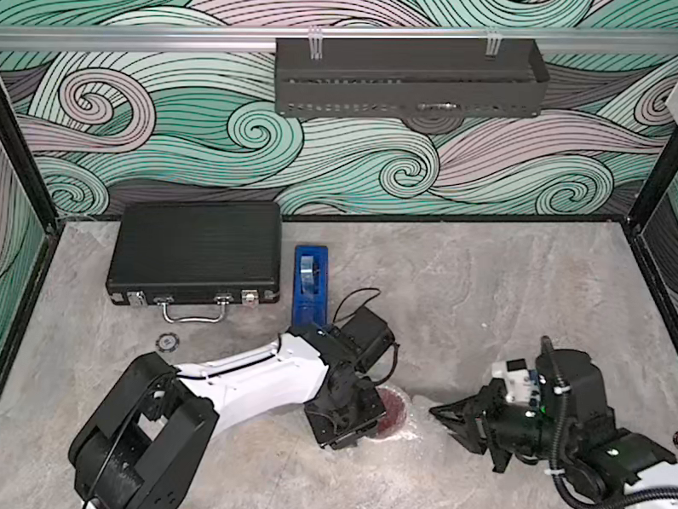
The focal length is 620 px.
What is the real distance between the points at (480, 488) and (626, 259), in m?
0.57
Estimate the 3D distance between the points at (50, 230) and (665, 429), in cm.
116.7
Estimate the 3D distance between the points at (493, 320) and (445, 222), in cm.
25.2
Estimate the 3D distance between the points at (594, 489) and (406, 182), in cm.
74.0
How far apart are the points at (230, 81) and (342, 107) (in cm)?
19.7
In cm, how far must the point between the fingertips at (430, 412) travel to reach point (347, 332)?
16.6
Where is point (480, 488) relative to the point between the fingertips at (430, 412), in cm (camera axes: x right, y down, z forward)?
8.7, 12.7, 7.7
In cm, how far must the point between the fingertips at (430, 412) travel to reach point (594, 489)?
24.3
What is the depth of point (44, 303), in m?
1.11
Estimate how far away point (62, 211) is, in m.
1.27
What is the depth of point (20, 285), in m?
1.18
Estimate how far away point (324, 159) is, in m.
1.17
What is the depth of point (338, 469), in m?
0.91
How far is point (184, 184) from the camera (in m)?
1.24
